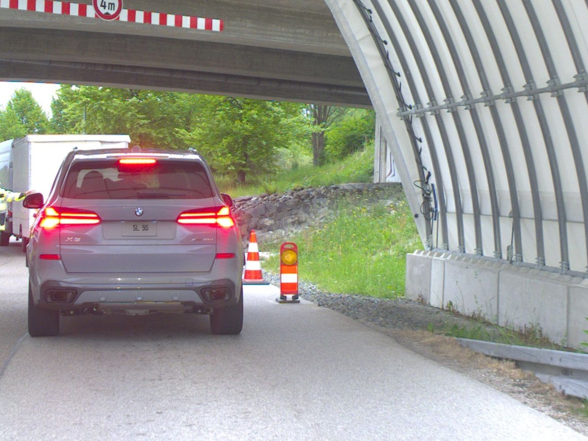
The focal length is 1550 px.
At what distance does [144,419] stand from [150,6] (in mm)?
24371

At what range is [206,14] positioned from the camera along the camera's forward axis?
3405 centimetres

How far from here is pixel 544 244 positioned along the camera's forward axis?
55.4ft

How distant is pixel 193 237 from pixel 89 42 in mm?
25456

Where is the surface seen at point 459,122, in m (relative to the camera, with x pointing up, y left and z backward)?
(1.17, -1.99, -18.63)

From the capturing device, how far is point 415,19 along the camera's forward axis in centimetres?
1852

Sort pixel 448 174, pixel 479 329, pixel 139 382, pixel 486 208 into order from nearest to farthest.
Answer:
pixel 139 382, pixel 479 329, pixel 486 208, pixel 448 174

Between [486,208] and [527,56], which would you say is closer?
[527,56]

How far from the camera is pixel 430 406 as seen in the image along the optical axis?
33.9 ft

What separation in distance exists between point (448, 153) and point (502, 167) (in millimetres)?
2154

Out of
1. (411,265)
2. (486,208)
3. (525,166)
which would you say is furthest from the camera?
(411,265)

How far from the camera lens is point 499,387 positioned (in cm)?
1153

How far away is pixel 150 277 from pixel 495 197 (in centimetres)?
585

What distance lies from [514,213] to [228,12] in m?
18.0

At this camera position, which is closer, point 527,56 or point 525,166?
point 527,56

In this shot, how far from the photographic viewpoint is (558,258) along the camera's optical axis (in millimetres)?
16119

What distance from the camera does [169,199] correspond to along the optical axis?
13.5 metres

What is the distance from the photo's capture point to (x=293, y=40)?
35.6 metres

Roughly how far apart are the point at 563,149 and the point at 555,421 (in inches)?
229

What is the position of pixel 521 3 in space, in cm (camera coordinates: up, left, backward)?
(209, -220, -1500)

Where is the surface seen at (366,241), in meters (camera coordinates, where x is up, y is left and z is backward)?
(-0.37, -1.31, -28.02)

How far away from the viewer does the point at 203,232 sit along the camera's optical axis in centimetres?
1350

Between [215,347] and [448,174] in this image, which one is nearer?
[215,347]
